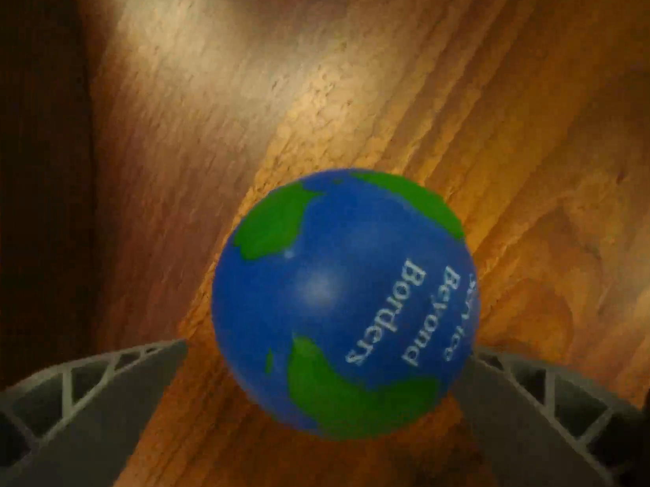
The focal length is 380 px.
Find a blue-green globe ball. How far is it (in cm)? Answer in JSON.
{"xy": [345, 301], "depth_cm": 6.6}
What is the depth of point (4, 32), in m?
0.08
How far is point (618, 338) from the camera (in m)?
0.13
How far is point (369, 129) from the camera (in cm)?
12.1
